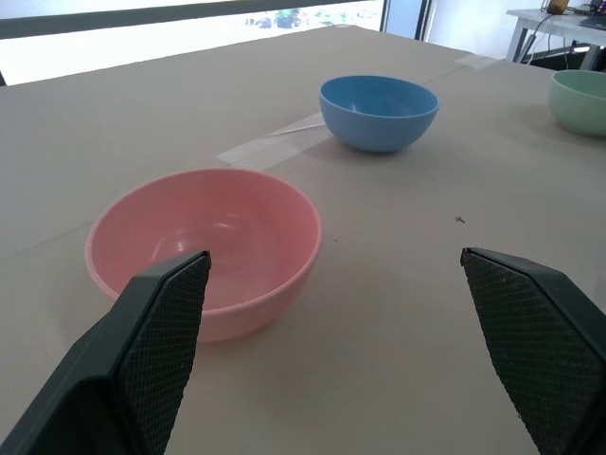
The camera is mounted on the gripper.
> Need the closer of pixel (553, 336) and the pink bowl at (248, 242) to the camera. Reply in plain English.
Checking pixel (553, 336) against the pink bowl at (248, 242), the one with less depth is pixel (553, 336).
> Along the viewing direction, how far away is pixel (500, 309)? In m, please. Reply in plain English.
The depth of pixel (500, 309) is 0.085 metres.
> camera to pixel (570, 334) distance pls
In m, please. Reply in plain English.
From the viewpoint of this photo, pixel (570, 334) is 0.064 metres away.
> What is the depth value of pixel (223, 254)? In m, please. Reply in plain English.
From the viewpoint of this photo, pixel (223, 254) is 0.278 metres away.
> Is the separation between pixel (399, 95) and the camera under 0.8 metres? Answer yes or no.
Yes.
